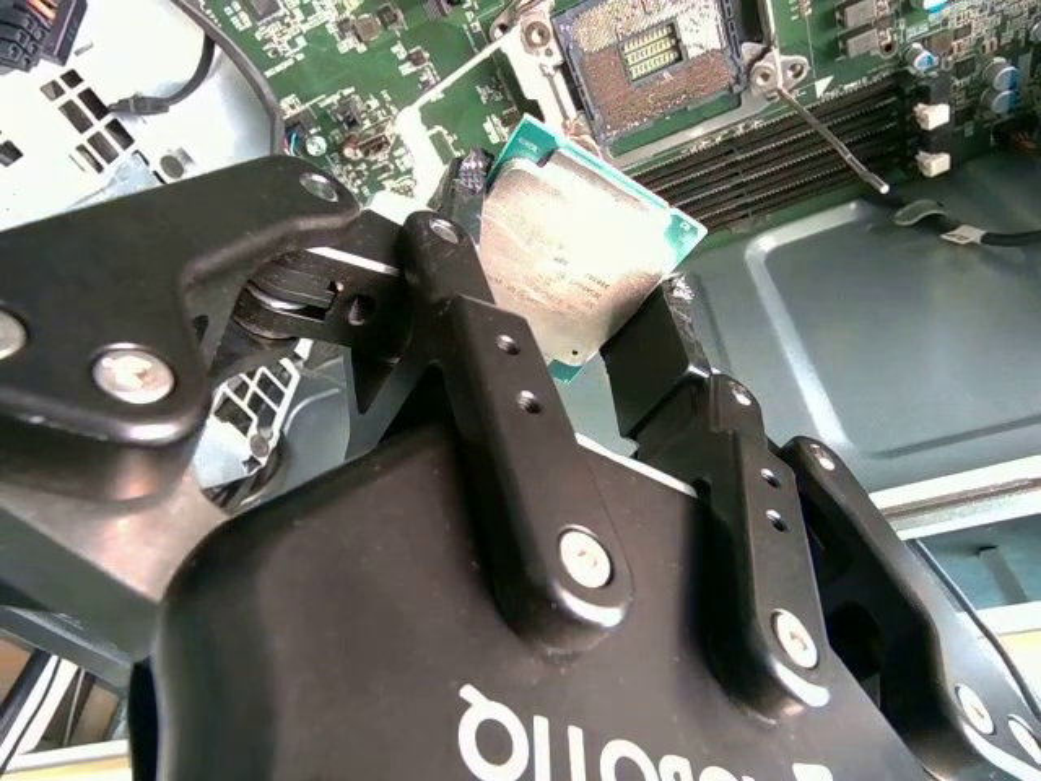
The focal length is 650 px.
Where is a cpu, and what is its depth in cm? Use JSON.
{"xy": [573, 243], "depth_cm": 14.4}
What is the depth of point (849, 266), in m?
0.253
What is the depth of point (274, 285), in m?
0.107
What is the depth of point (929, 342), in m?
0.216
